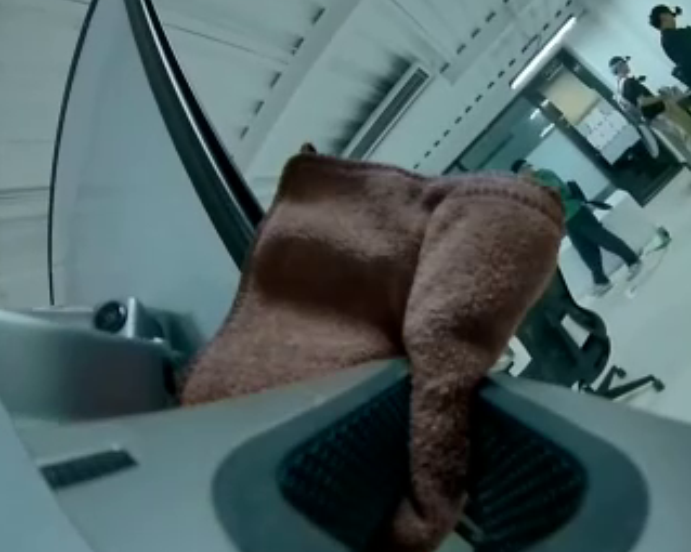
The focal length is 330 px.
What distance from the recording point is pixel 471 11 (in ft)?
7.25

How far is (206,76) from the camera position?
1.66 m

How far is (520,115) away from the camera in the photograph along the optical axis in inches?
155.43

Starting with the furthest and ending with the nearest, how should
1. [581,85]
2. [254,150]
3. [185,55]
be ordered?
[581,85] > [254,150] > [185,55]

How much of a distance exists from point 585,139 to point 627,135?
606mm

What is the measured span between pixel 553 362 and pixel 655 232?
2599mm

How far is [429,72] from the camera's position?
226.0 centimetres

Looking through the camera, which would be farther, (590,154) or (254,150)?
(590,154)

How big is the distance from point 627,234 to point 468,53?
2.64 meters

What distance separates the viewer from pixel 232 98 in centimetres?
190.9

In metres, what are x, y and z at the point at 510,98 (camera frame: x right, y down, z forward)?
(2.350, -2.571, 3.918)

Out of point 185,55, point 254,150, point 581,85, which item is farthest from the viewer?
point 581,85

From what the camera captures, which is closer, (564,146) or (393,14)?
(393,14)

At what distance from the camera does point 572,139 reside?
3.58 meters

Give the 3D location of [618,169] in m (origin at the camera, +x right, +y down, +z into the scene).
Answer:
(3.752, -1.336, 3.385)

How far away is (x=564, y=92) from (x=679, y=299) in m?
3.49

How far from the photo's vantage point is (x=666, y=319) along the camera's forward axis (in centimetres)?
157.4

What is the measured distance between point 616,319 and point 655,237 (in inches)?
49.67

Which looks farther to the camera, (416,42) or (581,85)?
(581,85)

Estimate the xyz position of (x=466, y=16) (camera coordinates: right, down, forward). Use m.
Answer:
(1.011, -2.354, 2.249)

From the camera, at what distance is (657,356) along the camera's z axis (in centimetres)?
144.9

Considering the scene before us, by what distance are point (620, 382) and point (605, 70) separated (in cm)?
406.1

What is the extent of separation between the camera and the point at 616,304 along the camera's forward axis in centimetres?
235.5
